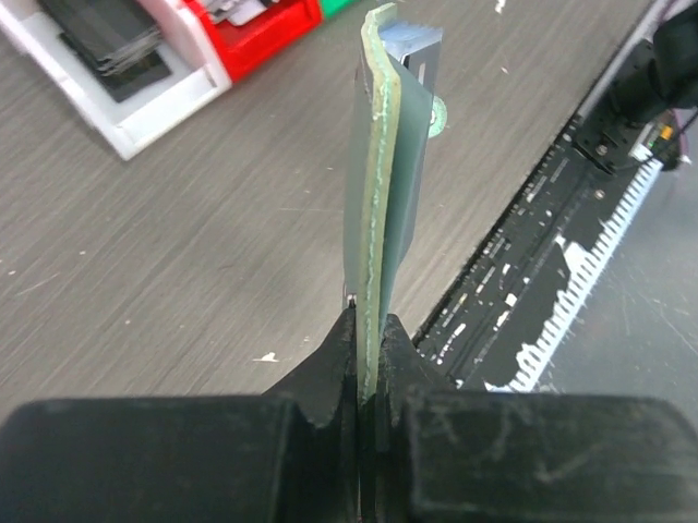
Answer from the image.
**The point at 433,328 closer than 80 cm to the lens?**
Yes

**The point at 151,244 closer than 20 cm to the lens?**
No

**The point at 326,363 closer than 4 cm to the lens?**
No

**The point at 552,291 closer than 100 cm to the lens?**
Yes

